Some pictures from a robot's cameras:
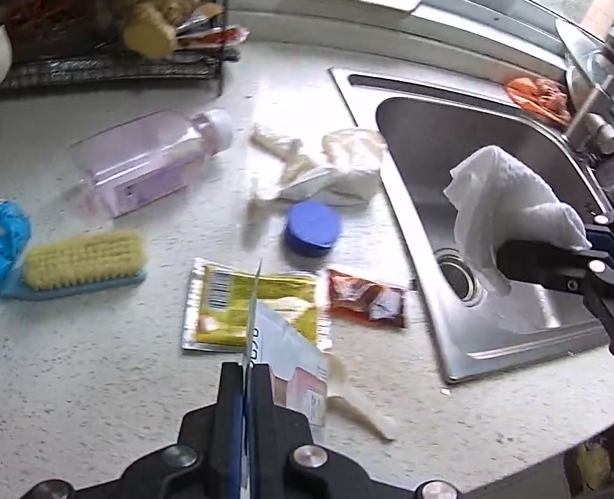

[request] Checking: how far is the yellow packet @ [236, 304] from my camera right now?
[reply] 292 mm.
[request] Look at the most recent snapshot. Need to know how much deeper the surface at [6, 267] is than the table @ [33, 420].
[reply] 33 mm.
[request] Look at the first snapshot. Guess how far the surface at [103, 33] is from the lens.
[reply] 383 mm.
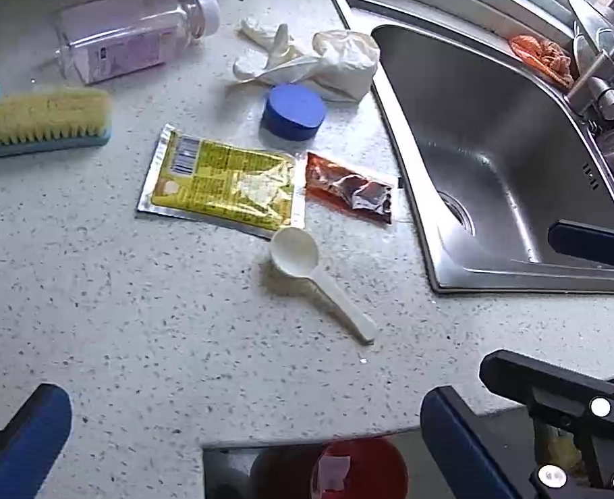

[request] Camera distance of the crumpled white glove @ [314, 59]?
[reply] 314 mm.
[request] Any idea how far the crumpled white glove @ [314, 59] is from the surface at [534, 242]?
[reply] 514 mm.
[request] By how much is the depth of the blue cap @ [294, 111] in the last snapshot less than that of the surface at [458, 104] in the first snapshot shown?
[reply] 283 mm.
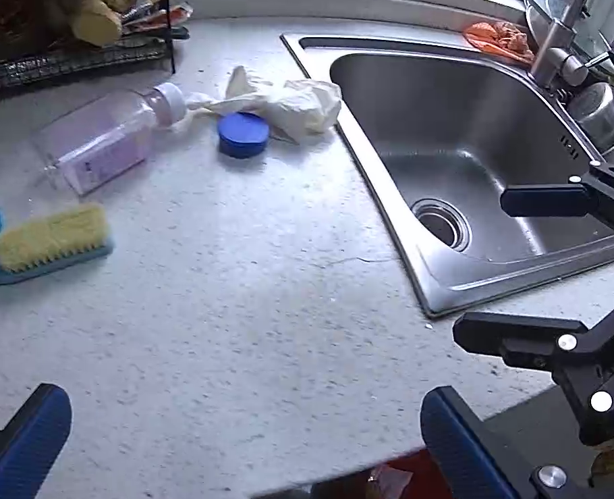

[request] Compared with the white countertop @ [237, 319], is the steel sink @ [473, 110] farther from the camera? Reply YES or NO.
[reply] YES.
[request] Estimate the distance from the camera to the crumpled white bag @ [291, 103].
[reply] 375 mm.
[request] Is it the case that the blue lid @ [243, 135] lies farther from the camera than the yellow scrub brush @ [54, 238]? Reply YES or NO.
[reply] YES.
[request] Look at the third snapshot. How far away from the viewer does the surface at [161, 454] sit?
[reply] 214 mm.
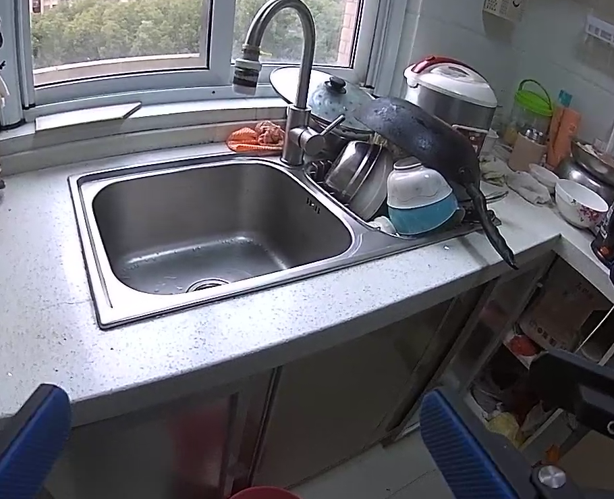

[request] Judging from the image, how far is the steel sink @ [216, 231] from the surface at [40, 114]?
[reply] 463 mm.
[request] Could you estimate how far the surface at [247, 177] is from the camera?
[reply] 844 mm.
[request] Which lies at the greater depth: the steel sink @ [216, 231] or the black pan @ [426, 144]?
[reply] The steel sink.
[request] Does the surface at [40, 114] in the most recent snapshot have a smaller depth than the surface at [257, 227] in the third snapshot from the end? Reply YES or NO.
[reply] NO.
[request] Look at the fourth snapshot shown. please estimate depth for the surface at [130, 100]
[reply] 797 mm.
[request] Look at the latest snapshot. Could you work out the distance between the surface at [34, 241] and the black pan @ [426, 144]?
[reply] 637 mm.
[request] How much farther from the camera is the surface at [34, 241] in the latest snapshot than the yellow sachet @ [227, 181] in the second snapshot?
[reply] 263 mm.
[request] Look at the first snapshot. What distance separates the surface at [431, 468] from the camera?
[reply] 261 mm.
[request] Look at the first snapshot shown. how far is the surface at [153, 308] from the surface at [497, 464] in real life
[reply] 292 mm.
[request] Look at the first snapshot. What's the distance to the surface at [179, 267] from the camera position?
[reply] 303 mm.
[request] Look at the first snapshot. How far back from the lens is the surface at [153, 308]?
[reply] 278 mm.
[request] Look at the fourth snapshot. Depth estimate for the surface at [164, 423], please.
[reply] 434 mm.
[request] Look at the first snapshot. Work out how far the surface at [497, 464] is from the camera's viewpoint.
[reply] 270 mm.
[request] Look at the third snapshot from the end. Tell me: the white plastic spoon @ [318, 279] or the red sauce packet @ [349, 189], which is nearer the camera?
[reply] The white plastic spoon.
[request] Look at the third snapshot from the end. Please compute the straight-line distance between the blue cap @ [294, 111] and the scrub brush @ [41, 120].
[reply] 177 mm.
